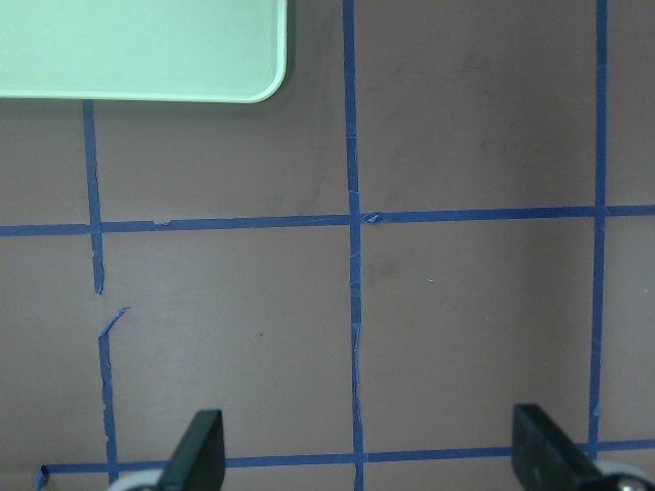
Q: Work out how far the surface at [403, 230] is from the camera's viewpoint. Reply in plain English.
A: By my estimate, the surface at [403, 230] is 17.9 inches from the camera.
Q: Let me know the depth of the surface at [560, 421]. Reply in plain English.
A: In camera coordinates, the surface at [560, 421] has a depth of 18.9 inches.
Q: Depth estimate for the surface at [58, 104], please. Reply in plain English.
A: The surface at [58, 104] lies at roughly 17.1 inches from the camera.
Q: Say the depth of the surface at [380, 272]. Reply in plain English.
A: The depth of the surface at [380, 272] is 18.0 inches.
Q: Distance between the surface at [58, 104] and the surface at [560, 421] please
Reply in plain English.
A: Between the surface at [58, 104] and the surface at [560, 421], the distance is 22.6 inches.
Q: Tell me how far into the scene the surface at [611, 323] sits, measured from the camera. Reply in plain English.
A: The surface at [611, 323] has a depth from the camera of 18.5 inches.
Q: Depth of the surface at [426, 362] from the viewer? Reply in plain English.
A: The depth of the surface at [426, 362] is 18.5 inches.
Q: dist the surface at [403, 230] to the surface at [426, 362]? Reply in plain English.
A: Measured point to point, the surface at [403, 230] and the surface at [426, 362] are 5.2 inches apart.
